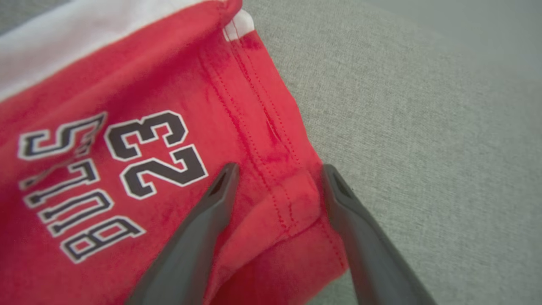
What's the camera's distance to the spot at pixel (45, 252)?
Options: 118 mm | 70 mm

70 mm

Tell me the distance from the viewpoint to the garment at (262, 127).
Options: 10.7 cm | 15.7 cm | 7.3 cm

10.7 cm

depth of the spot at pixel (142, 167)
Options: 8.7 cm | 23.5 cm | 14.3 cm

8.7 cm

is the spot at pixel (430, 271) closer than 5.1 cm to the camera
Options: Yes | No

No

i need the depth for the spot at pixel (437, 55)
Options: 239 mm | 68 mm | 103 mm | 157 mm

157 mm

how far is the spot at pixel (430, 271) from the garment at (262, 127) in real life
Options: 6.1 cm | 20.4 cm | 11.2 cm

11.2 cm

